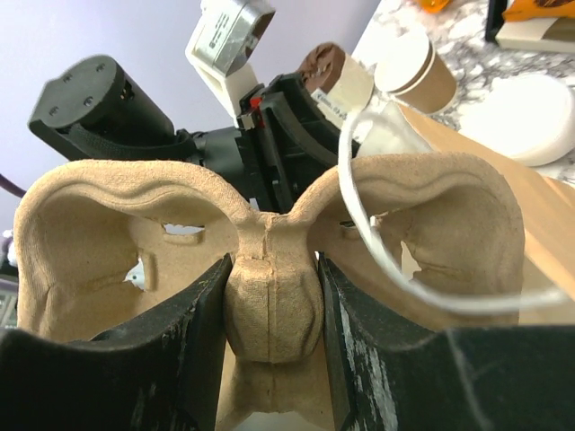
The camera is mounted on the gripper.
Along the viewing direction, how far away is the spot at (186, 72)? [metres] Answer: Roughly 0.681 metres from the viewpoint.
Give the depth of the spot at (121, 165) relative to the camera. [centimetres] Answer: Roughly 11.9 centimetres from the viewpoint.
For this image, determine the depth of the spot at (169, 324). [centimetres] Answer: Maybe 7.8 centimetres.
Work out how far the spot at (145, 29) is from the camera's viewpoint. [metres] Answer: The camera is 0.626 metres from the spot at (145, 29).
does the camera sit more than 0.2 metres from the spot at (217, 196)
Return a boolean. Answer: False
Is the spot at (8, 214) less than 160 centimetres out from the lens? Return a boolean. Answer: True
